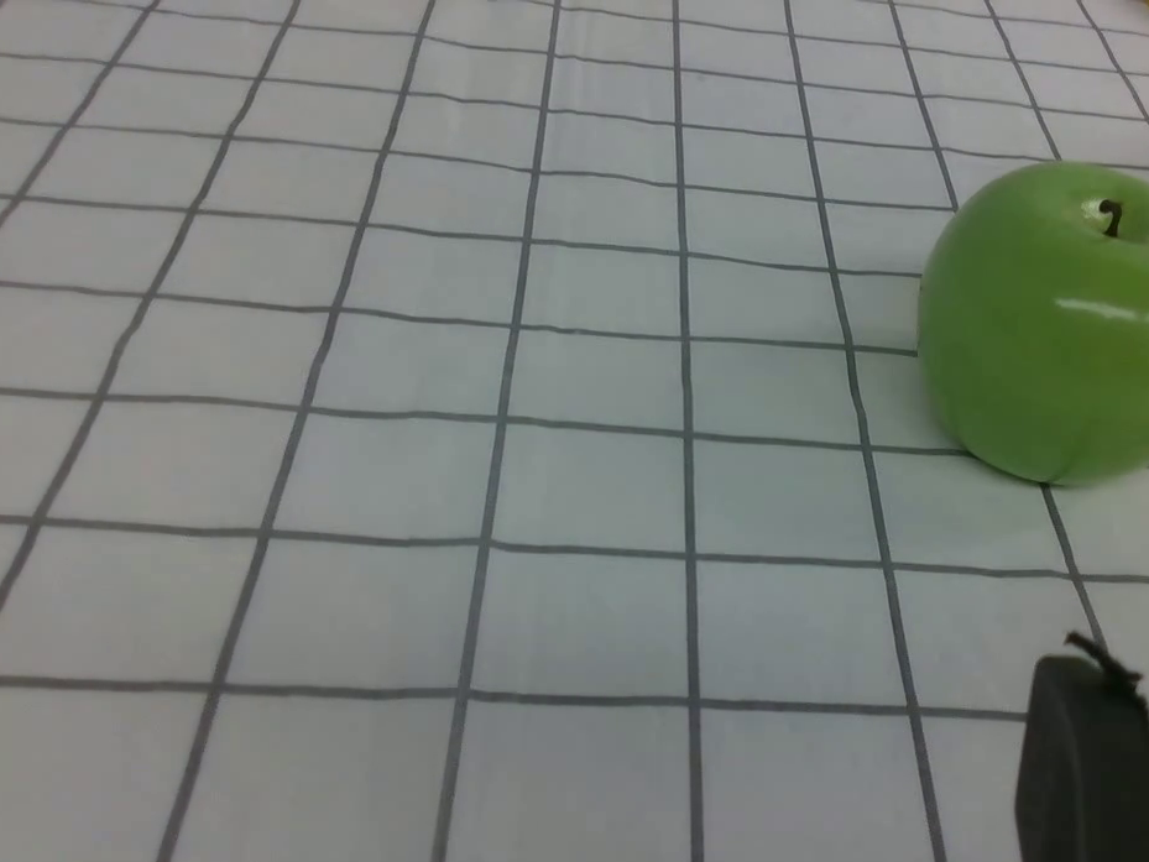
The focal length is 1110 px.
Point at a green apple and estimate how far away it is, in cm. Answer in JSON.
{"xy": [1081, 286], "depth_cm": 25.0}
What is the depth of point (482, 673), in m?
0.232
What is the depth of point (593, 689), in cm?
23.3
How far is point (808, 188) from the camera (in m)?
0.381
